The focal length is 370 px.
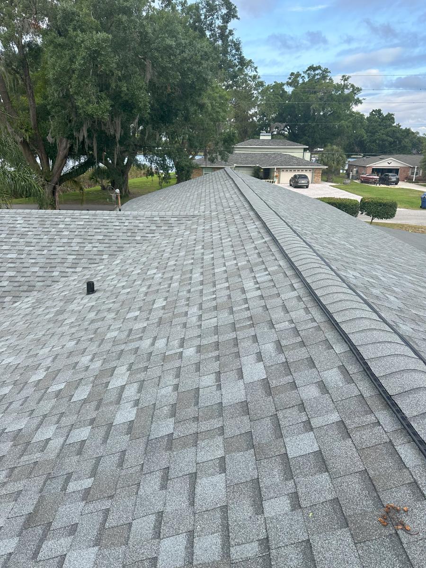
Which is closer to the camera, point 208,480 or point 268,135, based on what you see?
point 208,480

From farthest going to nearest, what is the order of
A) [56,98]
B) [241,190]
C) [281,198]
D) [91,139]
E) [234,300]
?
[91,139], [56,98], [281,198], [241,190], [234,300]

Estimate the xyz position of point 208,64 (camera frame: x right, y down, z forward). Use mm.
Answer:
(-267, -14605, 24562)

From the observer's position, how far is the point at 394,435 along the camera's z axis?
2.37 m

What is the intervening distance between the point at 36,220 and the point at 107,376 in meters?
8.54

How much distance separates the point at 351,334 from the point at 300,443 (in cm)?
129

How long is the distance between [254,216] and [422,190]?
50.8m

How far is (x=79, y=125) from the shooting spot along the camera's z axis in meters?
22.5

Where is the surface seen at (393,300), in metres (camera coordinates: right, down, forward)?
(2.54, 0.23, 5.22)

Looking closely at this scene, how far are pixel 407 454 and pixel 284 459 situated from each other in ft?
2.46

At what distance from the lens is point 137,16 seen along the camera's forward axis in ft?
70.6

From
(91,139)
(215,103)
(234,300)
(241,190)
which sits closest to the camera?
(234,300)

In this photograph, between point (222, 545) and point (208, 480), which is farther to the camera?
point (208, 480)

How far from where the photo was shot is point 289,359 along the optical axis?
11.3ft

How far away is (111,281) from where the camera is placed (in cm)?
810

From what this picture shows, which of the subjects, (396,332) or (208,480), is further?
(396,332)

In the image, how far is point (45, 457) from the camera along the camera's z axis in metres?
3.35

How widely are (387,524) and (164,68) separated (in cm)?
2590

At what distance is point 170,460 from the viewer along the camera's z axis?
9.18 ft

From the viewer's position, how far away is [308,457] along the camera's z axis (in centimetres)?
242

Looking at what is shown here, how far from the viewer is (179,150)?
31.3m

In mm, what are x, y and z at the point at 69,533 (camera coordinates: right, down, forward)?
(-978, 1700, 2518)

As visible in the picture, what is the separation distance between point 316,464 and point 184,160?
105 ft
